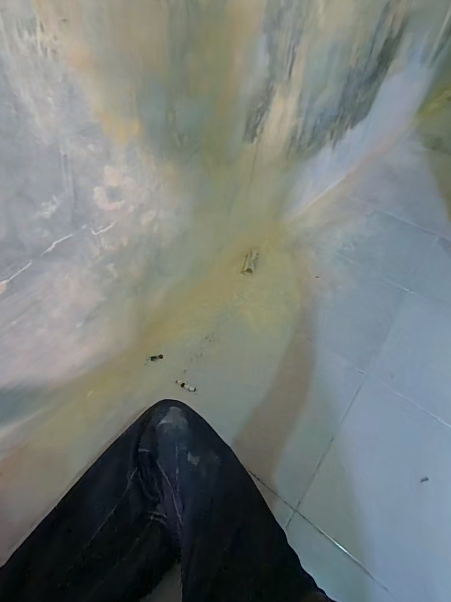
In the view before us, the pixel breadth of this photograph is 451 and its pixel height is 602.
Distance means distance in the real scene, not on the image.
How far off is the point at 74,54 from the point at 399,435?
95.0 centimetres

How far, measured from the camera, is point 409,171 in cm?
150.8

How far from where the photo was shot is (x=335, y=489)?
65.8 cm

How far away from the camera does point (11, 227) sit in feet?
1.378

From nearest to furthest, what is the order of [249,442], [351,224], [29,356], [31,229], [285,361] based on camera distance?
[31,229] → [29,356] → [249,442] → [285,361] → [351,224]

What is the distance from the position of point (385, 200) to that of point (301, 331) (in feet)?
2.844

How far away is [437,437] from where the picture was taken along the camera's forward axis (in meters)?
0.706

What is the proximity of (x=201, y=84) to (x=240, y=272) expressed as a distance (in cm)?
58.1

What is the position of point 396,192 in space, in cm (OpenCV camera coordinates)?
(79.1, -50.0, 141.6)

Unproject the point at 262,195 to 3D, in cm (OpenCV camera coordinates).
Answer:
(11.4, -32.4, 94.7)

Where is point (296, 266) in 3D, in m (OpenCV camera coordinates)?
(0.246, -0.119, 1.064)

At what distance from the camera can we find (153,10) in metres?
0.409

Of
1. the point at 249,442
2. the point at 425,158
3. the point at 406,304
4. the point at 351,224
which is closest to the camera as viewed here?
the point at 249,442

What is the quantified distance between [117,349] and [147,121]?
508 millimetres

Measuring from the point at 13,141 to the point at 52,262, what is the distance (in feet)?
0.617

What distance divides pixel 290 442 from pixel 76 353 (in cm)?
52.7

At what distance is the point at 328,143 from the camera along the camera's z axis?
1.104 m

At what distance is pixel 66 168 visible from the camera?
43.4 centimetres

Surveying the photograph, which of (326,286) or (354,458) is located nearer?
(354,458)

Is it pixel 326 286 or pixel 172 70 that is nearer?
pixel 172 70

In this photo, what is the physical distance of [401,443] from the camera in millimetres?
740

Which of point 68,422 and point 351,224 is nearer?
point 68,422

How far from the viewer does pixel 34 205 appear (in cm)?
42.8
